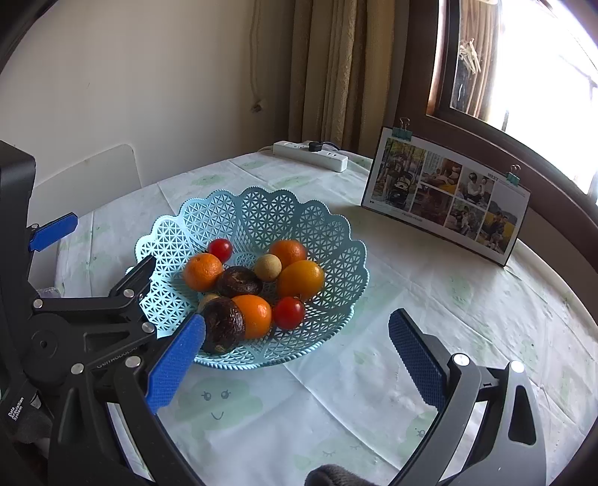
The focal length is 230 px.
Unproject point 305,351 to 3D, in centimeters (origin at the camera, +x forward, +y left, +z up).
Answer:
(12.4, -0.5, -6.0)

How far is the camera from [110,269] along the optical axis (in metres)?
0.222

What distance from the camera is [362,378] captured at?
16.3cm

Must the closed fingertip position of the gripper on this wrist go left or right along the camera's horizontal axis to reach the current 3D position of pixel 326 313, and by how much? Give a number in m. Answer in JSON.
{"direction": "right", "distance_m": 0.023}

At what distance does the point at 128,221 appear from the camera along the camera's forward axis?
299 millimetres

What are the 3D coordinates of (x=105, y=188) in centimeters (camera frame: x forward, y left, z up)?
(51.4, 59.4, 18.0)

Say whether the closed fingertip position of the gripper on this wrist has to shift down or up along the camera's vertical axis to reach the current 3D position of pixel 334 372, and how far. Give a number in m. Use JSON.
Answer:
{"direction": "down", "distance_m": 0.067}

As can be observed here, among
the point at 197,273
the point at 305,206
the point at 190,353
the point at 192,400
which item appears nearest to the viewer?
the point at 190,353

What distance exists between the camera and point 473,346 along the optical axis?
6.99 inches

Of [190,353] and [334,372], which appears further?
[334,372]

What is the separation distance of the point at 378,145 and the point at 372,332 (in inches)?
11.16

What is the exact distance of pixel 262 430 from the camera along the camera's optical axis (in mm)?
127

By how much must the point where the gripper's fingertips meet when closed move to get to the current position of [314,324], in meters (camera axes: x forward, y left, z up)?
(0.047, -0.013, -0.025)

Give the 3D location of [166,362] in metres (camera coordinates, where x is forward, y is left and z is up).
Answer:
(0.067, 0.048, -0.043)

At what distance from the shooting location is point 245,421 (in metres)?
0.130

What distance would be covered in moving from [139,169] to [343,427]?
799 millimetres

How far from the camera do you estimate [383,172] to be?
33.9cm

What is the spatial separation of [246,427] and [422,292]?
0.751ft

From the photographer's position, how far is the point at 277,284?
0.677ft

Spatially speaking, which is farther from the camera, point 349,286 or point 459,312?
point 459,312

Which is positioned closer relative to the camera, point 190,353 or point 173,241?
point 190,353

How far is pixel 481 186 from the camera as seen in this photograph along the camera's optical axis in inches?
10.64

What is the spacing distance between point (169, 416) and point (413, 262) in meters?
0.316

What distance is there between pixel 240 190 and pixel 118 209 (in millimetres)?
238

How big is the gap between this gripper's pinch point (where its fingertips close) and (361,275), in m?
0.074

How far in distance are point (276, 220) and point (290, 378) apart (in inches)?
7.08

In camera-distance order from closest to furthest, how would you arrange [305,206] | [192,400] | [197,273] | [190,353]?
[190,353], [192,400], [197,273], [305,206]
